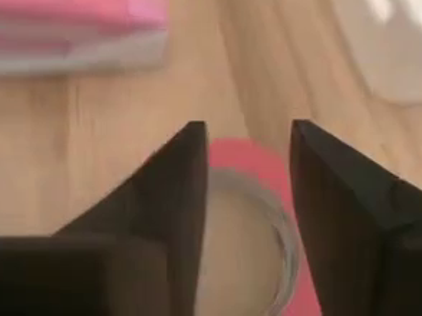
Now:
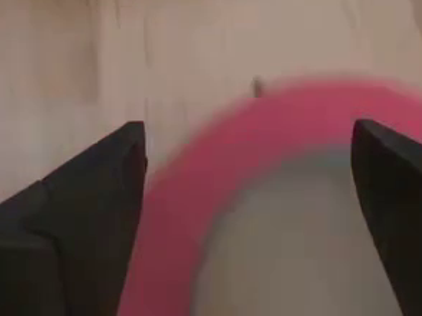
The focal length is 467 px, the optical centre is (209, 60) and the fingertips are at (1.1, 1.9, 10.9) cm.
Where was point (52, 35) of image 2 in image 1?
[41, 128]
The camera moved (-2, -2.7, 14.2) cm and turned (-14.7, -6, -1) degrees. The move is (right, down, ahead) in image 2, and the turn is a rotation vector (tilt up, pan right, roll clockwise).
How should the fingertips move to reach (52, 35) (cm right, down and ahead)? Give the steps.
Same point in image 1: (41, 128)
Lens distortion: small
Corrected for the turn = (41, 128) rotated by (14.7, 6, 1) degrees = (95, 5)
Shift in x = 95 - 52 = 43 px
Pixels from centre = 95 - 209 = -114 px
Depth = (focal length × move right - pixels from centre × move ahead) / shift = (467 × (-2) - (-114) × 14.2) / 43 = (-934 - (-1618.8)) / 43 = 684.8 / 43 = 15.9 cm
Right of the camera = (x - centre x) × depth / focal length = (52 - 209) × 15.9 / 467 = -5.3 cm
Down from the camera = (y - centre y) × depth / focal length = (35 - 60) × 15.9 / 467 = -0.9 cm
From the fingertips = (right, down, depth) - fingertips = (-5.3, -0.9, 15.9) - (1.1, 1.9, 10.9) = (-6.4, -2.8, 5.0) cm
If I closed now, would that point be between the fingertips? no
